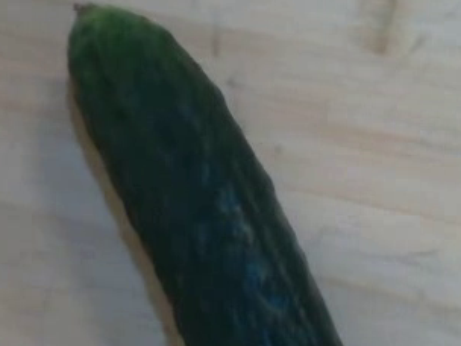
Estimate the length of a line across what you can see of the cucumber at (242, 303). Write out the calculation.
True span ~ 3.8 cm
Edge pixels: (179, 331), (310, 274)
Apparent span = sqrt((310 - 179)**2 + (331 - 274)**2) = 143 px
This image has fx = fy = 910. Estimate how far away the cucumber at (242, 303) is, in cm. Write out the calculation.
Distance from the camera = focal length * true span / apparent span = 910 * 3.8 / 143 = 24.2 cm
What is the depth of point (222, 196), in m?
0.241
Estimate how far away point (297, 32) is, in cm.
29.3
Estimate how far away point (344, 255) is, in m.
0.272
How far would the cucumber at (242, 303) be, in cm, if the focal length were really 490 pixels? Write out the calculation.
Distance from the camera = focal length * true span / apparent span = 490 * 3.8 / 143 = 13.0 cm
